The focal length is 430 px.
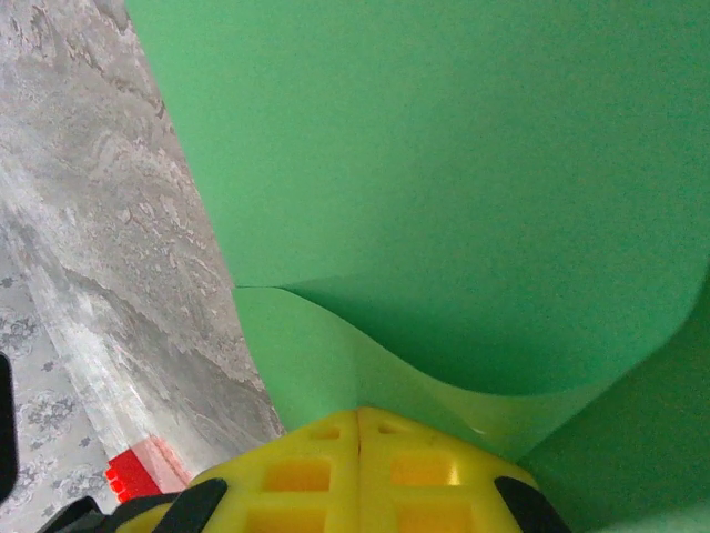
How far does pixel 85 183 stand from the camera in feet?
0.574

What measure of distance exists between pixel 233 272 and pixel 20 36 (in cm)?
14.1

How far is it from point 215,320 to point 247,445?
0.173ft

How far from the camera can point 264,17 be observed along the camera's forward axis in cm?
7.0

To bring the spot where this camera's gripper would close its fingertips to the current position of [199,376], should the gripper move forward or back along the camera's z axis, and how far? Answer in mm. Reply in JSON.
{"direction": "forward", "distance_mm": 70}

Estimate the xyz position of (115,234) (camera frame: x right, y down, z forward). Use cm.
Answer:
(-9.6, -1.3, 17.2)

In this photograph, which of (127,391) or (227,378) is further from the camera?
(127,391)

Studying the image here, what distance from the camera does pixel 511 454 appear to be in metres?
0.067

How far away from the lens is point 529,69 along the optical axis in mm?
45

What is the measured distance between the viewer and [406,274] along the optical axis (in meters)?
0.068

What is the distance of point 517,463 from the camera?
0.224 feet

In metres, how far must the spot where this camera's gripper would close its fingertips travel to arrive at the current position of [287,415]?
0.032

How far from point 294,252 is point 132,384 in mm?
228

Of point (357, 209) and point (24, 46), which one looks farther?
point (24, 46)

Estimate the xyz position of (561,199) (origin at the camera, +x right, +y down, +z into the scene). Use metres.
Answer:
(0.023, -0.008, 0.048)

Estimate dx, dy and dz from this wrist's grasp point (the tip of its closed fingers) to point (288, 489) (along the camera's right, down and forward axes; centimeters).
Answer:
(-1.2, 0.1, -2.2)

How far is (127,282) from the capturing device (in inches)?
7.33

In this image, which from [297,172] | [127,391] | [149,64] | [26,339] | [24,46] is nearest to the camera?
[297,172]

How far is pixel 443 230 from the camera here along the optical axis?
2.38 inches

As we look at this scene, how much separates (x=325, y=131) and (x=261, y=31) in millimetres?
21

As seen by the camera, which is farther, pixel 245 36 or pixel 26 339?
pixel 26 339

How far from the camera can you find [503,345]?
0.061 meters

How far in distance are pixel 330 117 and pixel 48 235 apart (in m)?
0.287

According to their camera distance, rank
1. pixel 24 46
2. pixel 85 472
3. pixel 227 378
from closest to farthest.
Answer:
pixel 227 378
pixel 24 46
pixel 85 472

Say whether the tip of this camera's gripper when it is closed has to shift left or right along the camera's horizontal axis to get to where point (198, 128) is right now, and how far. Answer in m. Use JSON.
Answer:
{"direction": "left", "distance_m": 0.036}

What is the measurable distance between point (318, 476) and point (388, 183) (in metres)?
0.048

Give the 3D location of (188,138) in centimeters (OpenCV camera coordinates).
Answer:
(-4.0, -3.0, 10.2)
